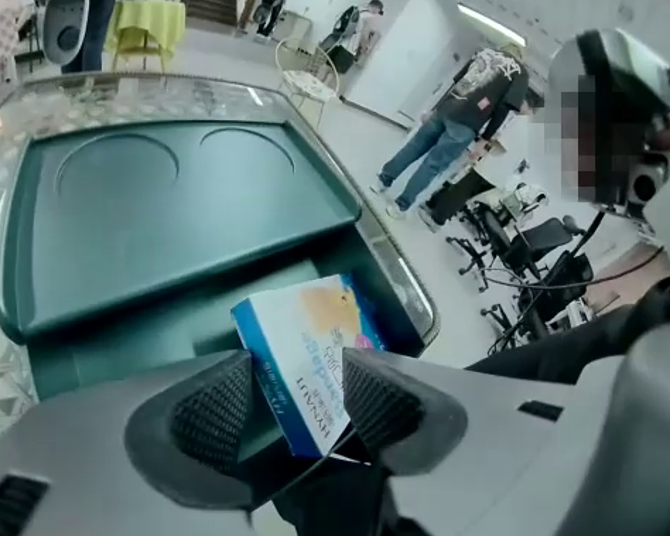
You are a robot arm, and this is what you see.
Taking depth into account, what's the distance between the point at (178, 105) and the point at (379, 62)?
3.982 m
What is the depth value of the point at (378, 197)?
1.849 m
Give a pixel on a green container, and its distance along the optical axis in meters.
(164, 222), 0.105 m
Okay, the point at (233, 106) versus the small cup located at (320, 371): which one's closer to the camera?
not in the image
